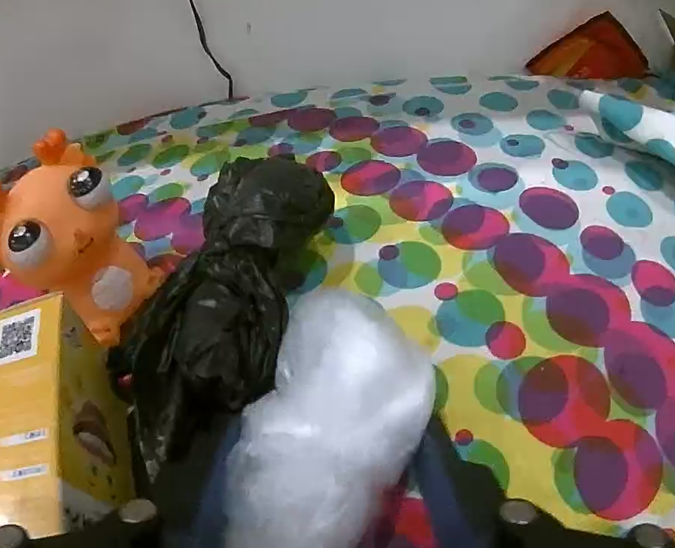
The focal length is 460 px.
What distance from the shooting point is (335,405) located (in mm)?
104

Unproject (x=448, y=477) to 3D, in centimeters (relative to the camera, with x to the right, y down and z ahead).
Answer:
(2.4, 4.2, 8.8)

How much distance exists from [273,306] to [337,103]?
0.588ft

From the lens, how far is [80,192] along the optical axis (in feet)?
0.47

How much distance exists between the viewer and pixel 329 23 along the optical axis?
26.4 centimetres

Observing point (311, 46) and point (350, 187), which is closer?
point (350, 187)

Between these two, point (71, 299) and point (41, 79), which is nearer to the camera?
point (71, 299)

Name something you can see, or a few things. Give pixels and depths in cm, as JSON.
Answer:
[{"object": "white plastic bag", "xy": [335, 449], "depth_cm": 10.0}]

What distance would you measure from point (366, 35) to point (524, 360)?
22.7 centimetres

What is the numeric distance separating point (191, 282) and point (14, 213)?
7.4 centimetres

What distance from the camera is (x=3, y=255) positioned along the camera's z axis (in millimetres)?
136

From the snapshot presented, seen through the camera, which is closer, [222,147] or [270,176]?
[270,176]

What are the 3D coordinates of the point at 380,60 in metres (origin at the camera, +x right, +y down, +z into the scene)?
(0.029, -0.142, 0.283)

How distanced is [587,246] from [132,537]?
0.18 meters

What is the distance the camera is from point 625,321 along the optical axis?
5.70 inches

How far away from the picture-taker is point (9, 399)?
0.325ft

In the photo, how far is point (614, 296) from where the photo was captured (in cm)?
15.3

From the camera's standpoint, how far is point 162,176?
0.826 ft
